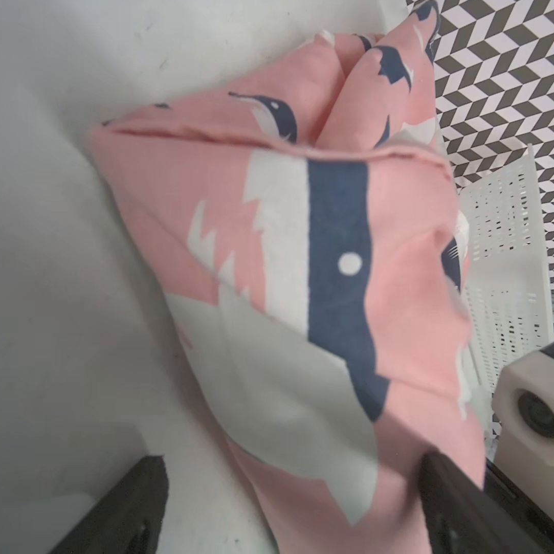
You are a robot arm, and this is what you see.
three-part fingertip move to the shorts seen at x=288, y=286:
0.2 in to the right, then 1.9 in up, then 0.1 in forward
